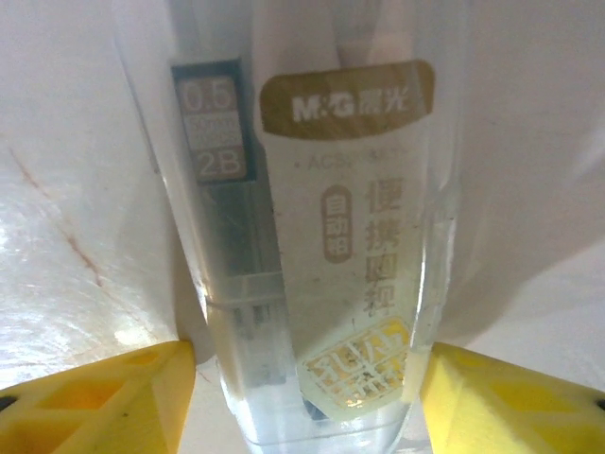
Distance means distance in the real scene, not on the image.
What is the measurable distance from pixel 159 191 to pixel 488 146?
63mm

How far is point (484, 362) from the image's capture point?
0.078 m

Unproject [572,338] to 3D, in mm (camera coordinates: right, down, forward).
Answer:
(79, 32, 107)

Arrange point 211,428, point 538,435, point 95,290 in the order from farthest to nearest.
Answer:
point 211,428 > point 95,290 > point 538,435

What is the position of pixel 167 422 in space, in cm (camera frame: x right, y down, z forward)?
(-2.8, 4.2, 7.9)

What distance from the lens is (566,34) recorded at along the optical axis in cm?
6.2

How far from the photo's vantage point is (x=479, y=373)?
0.073 m

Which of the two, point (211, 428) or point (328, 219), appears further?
point (211, 428)

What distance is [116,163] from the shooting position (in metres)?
0.065

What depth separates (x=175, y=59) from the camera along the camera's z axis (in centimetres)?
5.2

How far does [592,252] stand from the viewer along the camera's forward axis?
3.53 inches

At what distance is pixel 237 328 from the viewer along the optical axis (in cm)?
7.1

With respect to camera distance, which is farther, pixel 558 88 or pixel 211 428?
pixel 211 428

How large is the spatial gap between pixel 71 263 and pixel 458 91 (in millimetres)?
80

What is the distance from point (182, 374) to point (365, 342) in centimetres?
4.5

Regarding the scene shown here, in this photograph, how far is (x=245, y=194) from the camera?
0.059 meters

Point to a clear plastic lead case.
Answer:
[321,236]
